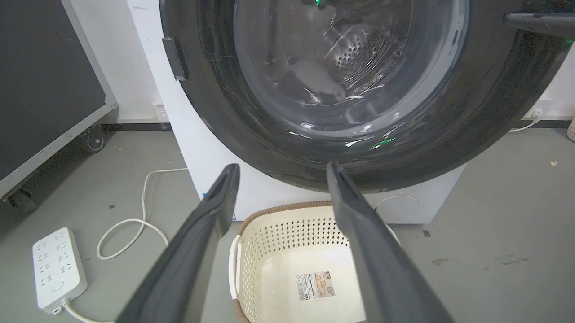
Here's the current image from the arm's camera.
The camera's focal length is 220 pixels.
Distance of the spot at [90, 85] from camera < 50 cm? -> no
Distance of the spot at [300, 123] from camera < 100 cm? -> yes
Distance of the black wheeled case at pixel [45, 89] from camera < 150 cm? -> yes
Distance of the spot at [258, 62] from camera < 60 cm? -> yes
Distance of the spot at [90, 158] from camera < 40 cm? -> no
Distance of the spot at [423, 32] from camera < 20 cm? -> no
